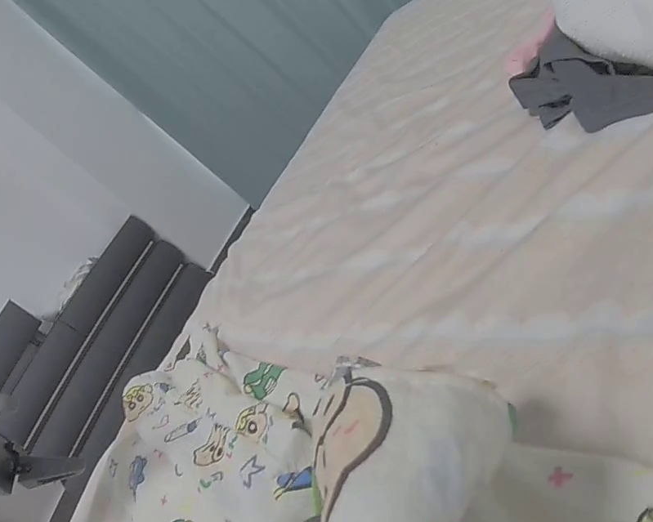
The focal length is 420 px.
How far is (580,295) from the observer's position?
186 millimetres

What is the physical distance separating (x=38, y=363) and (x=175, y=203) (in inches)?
39.19

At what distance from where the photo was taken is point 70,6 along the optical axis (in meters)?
1.594

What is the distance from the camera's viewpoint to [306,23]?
1447 mm

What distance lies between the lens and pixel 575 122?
270mm

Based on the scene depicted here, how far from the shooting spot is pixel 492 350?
205 millimetres

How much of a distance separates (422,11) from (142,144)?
1594 mm

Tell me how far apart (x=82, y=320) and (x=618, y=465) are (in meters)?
1.947

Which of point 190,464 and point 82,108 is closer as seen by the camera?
point 190,464

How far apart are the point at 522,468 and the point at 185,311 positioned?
6.539ft

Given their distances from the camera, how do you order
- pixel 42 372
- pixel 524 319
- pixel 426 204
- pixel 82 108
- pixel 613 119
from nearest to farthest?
pixel 524 319 < pixel 613 119 < pixel 426 204 < pixel 42 372 < pixel 82 108

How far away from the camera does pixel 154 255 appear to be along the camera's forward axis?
196.7cm

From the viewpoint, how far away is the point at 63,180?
1.779 meters

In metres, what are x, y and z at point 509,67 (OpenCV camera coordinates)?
(0.182, -0.196, 0.386)

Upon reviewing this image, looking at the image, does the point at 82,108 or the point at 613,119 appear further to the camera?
the point at 82,108

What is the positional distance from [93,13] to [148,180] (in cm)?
82.7

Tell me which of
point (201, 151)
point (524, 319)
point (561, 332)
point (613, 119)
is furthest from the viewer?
point (201, 151)

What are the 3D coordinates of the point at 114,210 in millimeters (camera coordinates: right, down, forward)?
(-1011, -252, 1904)

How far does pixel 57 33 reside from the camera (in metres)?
1.730

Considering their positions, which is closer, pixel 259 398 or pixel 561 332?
pixel 561 332

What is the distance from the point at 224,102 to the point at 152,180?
539 millimetres

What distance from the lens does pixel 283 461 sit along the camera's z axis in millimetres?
226

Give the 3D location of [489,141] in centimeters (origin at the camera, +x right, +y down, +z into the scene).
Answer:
(13.5, -10.0, 33.5)
